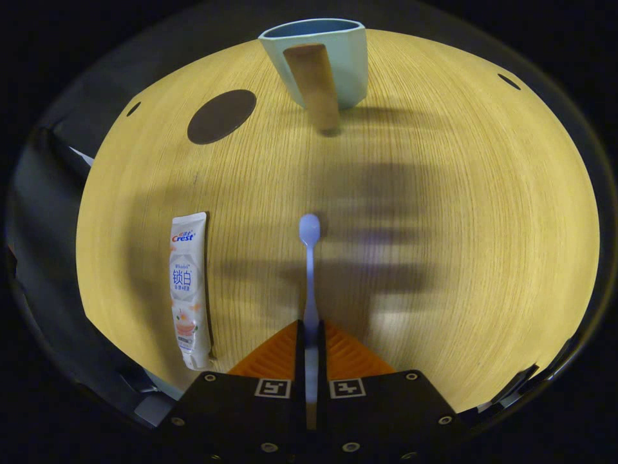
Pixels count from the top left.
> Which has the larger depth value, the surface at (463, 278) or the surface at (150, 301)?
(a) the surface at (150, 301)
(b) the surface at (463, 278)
(a) the surface at (150, 301)
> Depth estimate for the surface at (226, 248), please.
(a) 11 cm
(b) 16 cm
(b) 16 cm
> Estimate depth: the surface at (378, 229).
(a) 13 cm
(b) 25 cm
(a) 13 cm
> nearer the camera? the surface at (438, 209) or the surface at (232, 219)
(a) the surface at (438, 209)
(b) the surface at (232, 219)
(a) the surface at (438, 209)
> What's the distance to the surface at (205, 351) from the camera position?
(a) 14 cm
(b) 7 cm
(a) 14 cm
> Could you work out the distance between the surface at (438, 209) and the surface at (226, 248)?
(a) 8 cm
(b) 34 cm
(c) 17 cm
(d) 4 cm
(c) 17 cm
